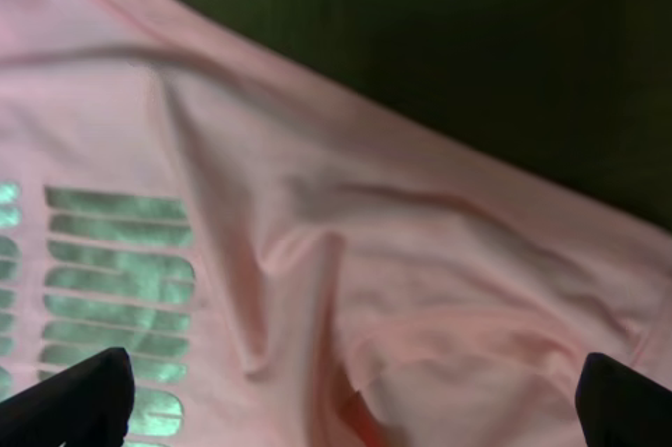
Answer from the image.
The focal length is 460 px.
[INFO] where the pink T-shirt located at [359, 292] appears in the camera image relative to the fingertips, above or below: above
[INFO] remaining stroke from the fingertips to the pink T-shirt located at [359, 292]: 0.075m
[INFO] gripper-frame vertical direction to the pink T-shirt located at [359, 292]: down
